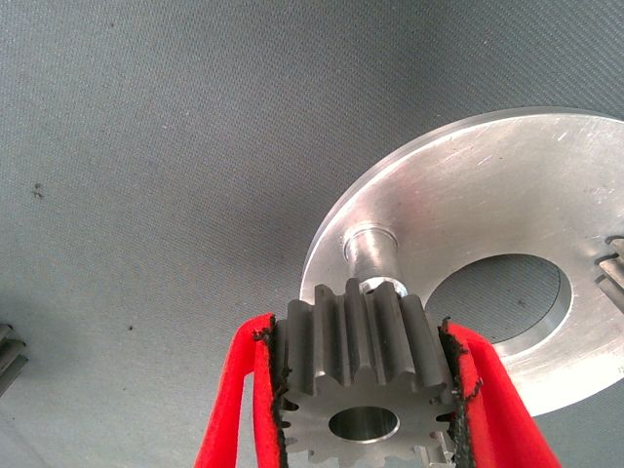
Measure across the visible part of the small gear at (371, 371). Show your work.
Real size ≈ 3.2 cm
Edges: (286, 383), (444, 361)
Size in the image = √((444 - 286)² + (383 - 361)²) = 160 px
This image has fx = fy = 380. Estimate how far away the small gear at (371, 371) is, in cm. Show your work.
Distance from the camera = focal length · real size / size in the image = 380 · 3.2 / 160 = 7.6 cm
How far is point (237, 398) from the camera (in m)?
0.073
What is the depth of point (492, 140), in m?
0.101
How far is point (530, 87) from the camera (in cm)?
10.1
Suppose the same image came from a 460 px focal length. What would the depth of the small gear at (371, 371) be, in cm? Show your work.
Distance from the camera = focal length · real size / size in the image = 460 · 3.2 / 160 = 9.2 cm
